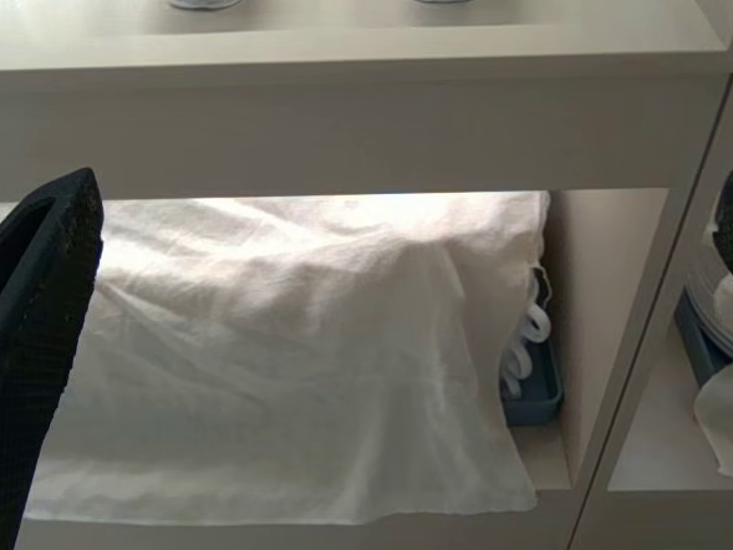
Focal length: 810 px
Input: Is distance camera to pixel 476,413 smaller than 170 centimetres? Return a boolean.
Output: true
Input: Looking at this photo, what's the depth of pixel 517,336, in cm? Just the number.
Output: 80.1
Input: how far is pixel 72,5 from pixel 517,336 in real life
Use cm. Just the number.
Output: 50.9
